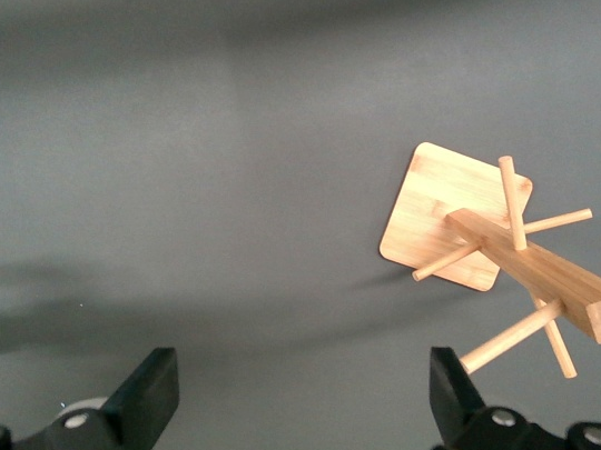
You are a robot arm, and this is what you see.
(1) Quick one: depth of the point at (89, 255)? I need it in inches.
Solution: ~24.2 inches
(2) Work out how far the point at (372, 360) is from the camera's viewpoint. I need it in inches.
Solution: ~23.6 inches
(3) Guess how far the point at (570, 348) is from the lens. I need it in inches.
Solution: ~22.5 inches
